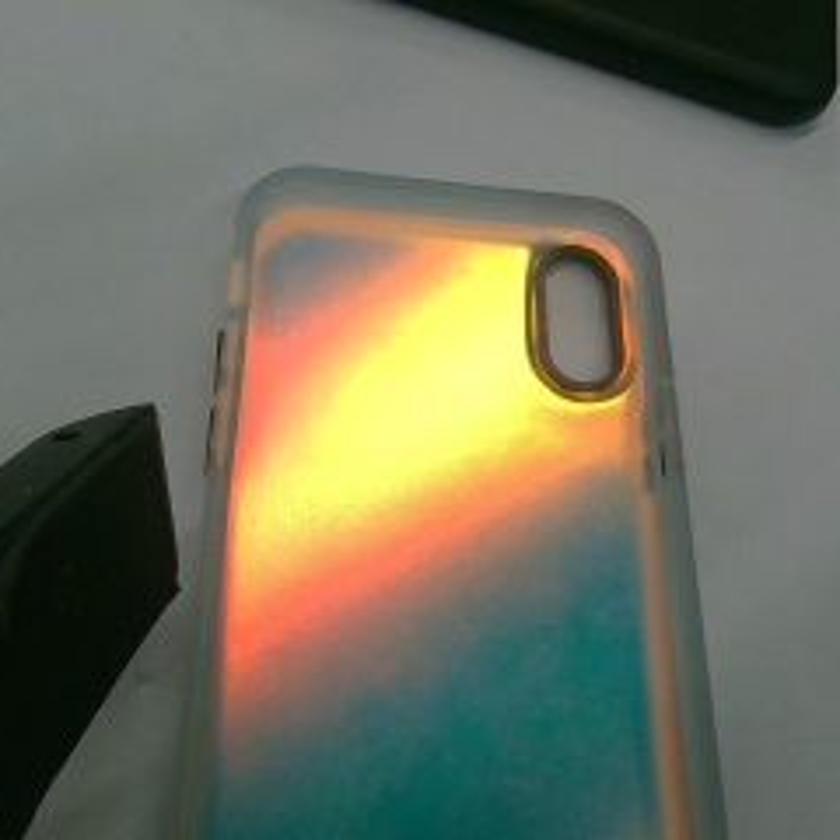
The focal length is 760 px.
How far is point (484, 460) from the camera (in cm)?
12.8
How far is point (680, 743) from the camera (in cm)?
11.8
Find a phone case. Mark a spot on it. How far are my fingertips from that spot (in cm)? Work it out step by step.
Where the fingertips would meet: at (533, 433), depth ≈ 11.2 cm
Phone case: at (453, 663), depth ≈ 11.5 cm
Forward = object depth - fingertip depth = 11.5 - 11.2 = 0.3 cm
Right of the fingertips ≈ -1.2 cm
Down from the fingertips ≈ 3.5 cm
Total distance = √(forward² + right² + down²) = √(0.3² + (-1.2)² + 3.5²) = 3.7 cm
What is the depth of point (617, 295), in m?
0.145
